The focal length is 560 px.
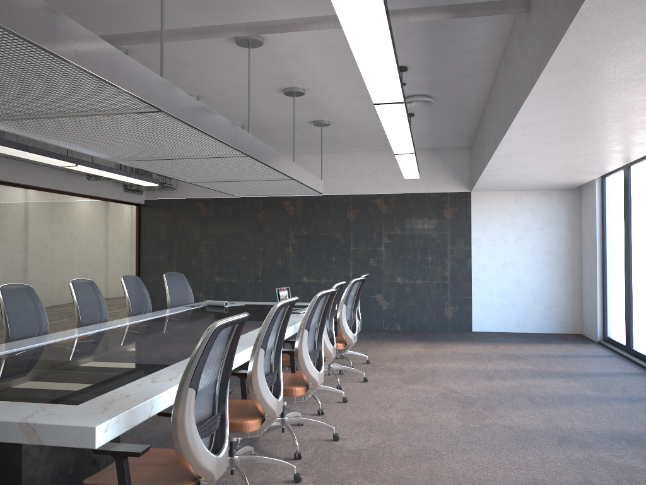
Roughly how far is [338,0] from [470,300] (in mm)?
8582

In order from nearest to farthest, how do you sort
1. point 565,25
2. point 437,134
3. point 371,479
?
point 565,25, point 371,479, point 437,134

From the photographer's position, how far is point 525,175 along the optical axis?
8.05 meters

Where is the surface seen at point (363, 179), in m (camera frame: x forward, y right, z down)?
(10.61, 0.77, -1.20)

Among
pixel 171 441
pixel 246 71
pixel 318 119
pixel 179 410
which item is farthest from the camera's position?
pixel 318 119

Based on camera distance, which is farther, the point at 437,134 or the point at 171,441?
the point at 437,134

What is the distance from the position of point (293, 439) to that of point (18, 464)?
2071mm

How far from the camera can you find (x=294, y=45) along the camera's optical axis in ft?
17.0

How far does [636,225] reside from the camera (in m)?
7.39

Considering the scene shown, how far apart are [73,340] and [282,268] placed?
6.60m

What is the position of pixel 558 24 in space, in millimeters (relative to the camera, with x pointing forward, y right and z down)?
(2992, 1260, -1166)

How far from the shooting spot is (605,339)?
8.72 m

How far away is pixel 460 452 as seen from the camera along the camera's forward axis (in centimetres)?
401

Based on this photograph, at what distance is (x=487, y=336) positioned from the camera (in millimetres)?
9493

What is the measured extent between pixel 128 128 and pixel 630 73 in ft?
10.9

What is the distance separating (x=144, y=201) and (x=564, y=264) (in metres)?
8.17

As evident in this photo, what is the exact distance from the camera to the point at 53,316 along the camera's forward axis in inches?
351

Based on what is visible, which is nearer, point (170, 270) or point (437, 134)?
point (437, 134)

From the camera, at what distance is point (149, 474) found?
8.12 feet

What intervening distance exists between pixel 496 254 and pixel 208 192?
568 centimetres

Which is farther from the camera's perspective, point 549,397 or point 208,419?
point 549,397

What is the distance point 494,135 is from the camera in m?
6.23

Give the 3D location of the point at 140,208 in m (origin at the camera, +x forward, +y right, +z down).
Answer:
(11.50, -3.74, -0.69)
